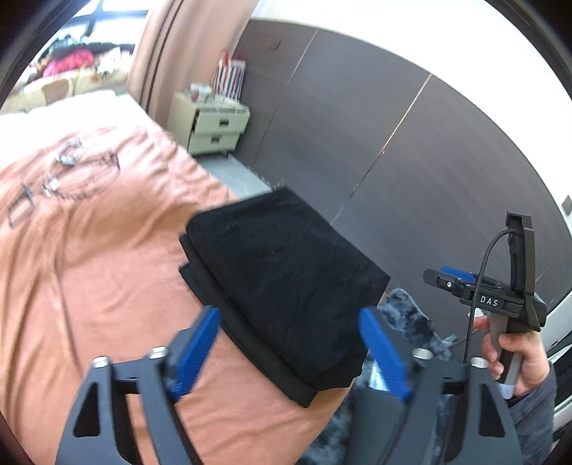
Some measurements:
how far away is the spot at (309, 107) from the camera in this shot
1016mm
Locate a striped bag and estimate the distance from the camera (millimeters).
(231, 75), 1058mm
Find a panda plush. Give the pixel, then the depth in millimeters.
not in the image
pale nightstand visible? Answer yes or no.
yes
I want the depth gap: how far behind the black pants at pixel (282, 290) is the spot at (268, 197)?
107mm
